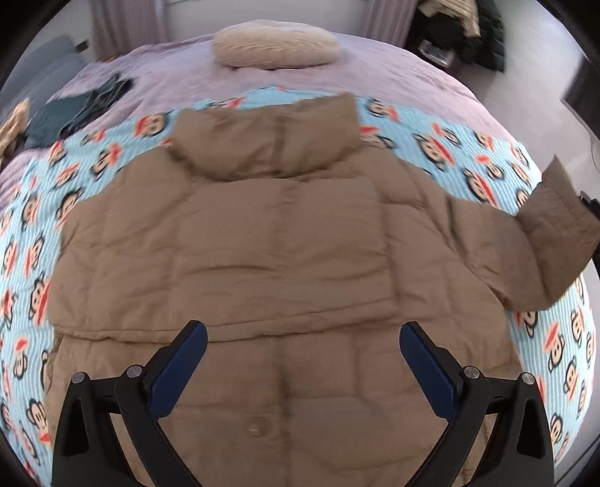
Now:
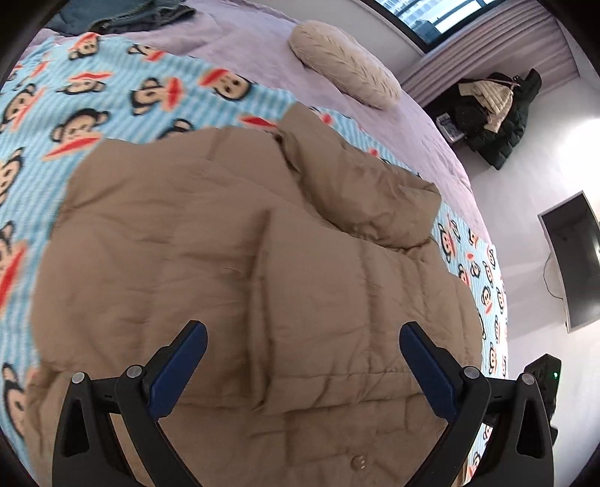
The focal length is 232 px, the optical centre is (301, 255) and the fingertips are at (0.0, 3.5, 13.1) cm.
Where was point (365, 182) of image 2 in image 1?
[235, 131]
